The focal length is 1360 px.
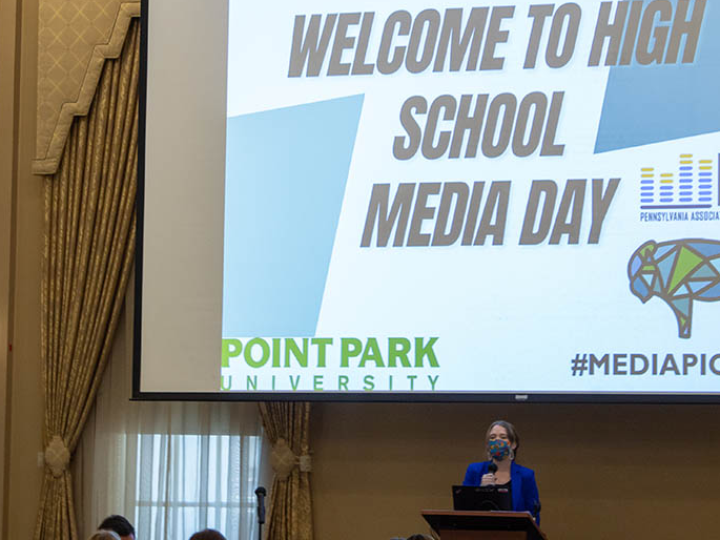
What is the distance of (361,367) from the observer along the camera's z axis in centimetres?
783

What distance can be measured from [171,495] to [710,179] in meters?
3.90

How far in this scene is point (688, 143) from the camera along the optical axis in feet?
25.1

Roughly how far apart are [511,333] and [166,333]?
6.80 feet

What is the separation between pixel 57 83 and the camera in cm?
895

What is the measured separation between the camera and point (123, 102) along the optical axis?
884 centimetres

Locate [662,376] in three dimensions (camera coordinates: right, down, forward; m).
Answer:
(1.65, 0.58, 7.50)

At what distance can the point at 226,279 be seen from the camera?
8.12 m

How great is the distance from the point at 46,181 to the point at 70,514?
2.20m

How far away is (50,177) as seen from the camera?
8.98m

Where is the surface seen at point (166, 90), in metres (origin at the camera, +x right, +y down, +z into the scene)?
(-1.18, -1.10, 8.29)

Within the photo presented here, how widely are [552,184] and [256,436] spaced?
2540 mm

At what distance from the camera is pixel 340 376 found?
7834 millimetres

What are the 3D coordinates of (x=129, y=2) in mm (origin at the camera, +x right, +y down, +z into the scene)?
(-1511, -1756, 8900)

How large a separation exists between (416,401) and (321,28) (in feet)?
7.49

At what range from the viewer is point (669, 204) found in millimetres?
7595

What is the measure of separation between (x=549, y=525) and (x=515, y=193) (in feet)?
6.70

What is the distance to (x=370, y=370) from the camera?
781 centimetres
